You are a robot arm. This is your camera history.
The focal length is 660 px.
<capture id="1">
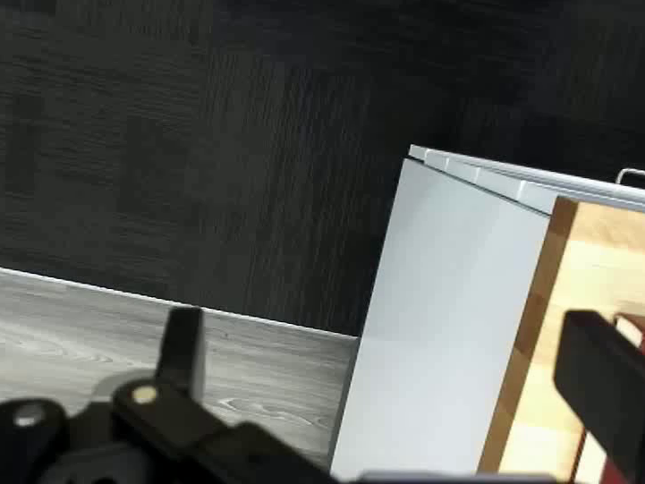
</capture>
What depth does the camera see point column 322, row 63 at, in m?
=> It's about 1.26 m away.
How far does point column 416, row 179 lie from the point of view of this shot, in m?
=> That's 1.11 m.
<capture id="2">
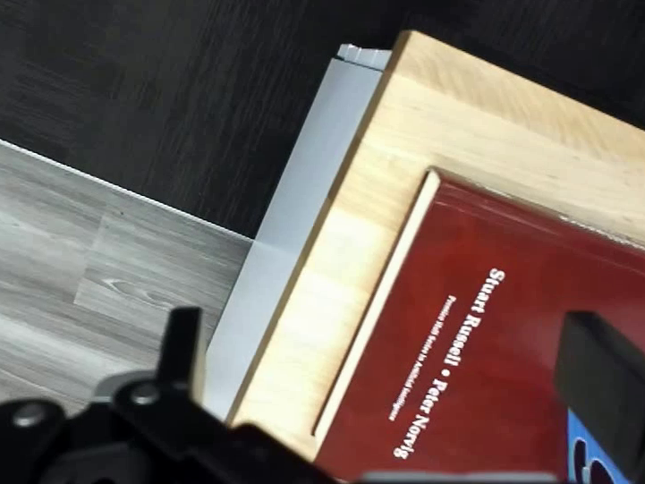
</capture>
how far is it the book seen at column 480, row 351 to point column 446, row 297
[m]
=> 0.04 m
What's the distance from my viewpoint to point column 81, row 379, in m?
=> 1.39 m from the camera.
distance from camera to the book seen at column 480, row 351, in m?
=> The camera is 0.39 m from the book seen at column 480, row 351.
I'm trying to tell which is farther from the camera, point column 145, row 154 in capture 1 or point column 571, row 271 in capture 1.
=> Point column 145, row 154 in capture 1 sits farther back.
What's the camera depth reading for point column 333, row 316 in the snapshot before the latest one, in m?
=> 1.36 m, roughly.
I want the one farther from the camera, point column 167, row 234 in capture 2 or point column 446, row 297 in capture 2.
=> Point column 167, row 234 in capture 2 is further away.
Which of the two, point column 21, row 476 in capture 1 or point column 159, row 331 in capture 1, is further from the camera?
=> Probably point column 159, row 331 in capture 1.
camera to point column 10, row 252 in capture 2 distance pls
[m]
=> I'd say 1.30 m.
